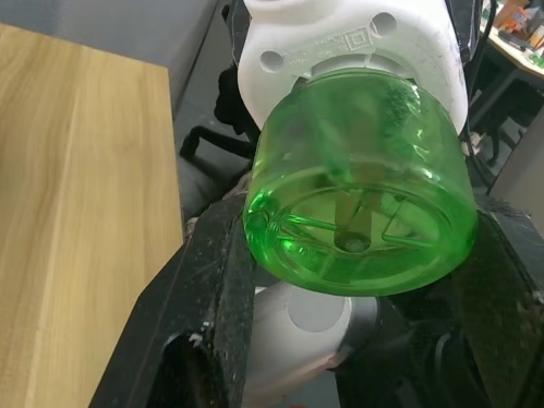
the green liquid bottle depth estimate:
7.3 cm.
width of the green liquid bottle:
3.9 cm.
